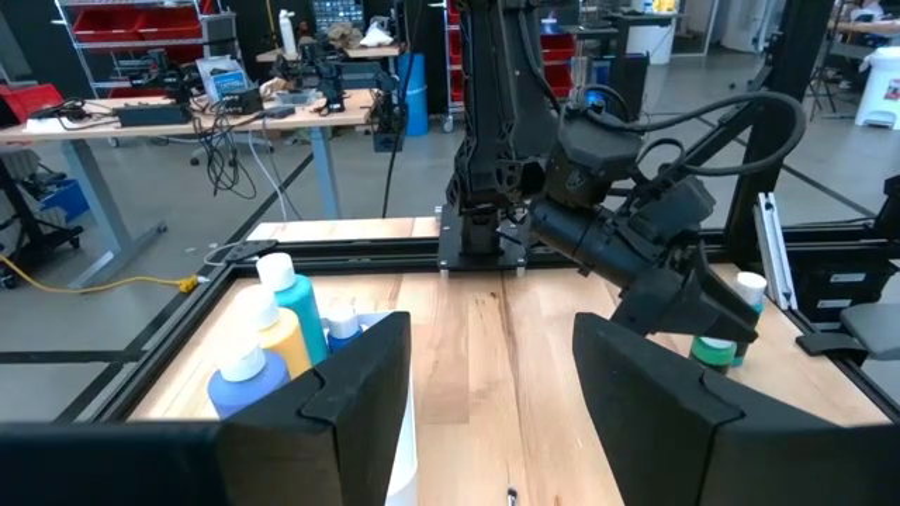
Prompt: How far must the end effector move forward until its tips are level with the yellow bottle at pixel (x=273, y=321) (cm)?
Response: 20.3 centimeters

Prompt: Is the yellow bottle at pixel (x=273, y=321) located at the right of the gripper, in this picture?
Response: no

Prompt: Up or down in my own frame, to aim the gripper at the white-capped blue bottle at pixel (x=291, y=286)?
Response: down

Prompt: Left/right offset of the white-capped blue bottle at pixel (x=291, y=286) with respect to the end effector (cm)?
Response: left: 14.4 centimeters

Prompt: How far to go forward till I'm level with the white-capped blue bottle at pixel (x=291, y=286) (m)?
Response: 0.246 meters

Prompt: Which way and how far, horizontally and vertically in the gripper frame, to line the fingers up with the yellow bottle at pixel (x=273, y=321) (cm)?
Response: left: 14.5 centimeters and down: 10.4 centimeters

